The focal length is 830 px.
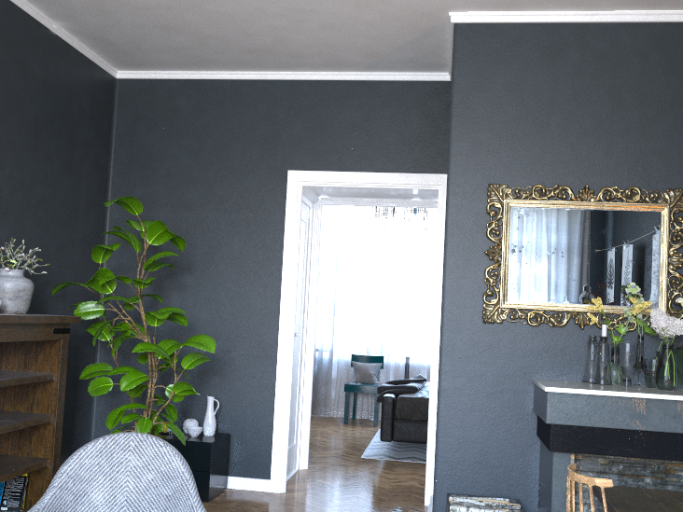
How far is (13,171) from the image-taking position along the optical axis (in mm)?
4774

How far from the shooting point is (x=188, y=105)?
6.10 metres

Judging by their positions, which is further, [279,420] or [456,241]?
[279,420]

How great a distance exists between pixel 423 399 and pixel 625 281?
3359mm

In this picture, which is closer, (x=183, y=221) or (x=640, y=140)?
(x=640, y=140)

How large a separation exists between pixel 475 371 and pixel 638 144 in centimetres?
152

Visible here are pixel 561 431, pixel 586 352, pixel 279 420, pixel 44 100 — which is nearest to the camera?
pixel 561 431

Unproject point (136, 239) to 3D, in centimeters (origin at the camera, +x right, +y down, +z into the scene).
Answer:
(-123, -10, 495)

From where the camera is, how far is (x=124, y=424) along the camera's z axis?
19.6ft

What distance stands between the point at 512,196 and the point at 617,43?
3.34ft

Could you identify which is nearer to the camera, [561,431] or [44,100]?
[561,431]

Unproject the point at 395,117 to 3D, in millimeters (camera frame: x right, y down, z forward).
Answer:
(379, -986, 5894)

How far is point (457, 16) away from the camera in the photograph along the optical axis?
4718 mm

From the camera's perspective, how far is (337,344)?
10.4m

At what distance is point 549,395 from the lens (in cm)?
393

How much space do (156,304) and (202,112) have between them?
1.45 meters

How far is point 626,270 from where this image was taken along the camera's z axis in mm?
4489

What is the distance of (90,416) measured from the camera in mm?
5972

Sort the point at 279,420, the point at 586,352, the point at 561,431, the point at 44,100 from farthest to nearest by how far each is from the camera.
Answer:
the point at 279,420
the point at 44,100
the point at 586,352
the point at 561,431

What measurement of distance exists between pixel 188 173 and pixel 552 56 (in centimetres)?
274

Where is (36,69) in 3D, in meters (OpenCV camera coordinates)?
(-1.86, -1.14, 5.00)

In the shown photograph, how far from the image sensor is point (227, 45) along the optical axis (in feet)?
17.9

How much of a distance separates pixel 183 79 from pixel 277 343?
2.08 m
